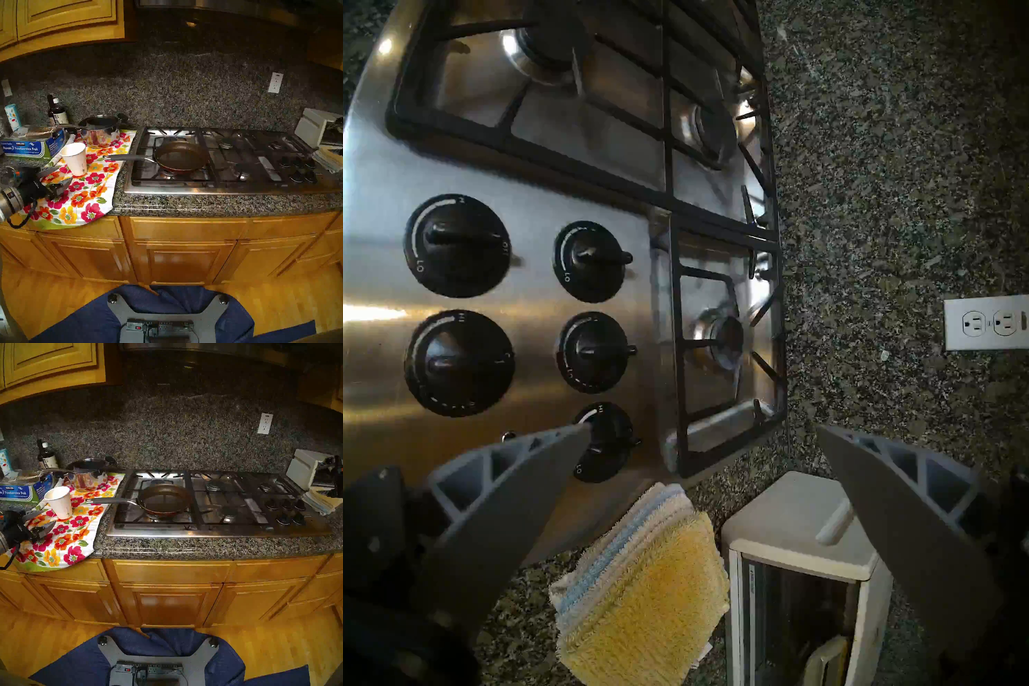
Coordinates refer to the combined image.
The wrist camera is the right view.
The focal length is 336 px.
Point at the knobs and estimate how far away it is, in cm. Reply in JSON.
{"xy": [458, 243], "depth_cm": 19.5}
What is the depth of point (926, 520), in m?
0.062
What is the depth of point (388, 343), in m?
0.169
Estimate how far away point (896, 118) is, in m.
0.446
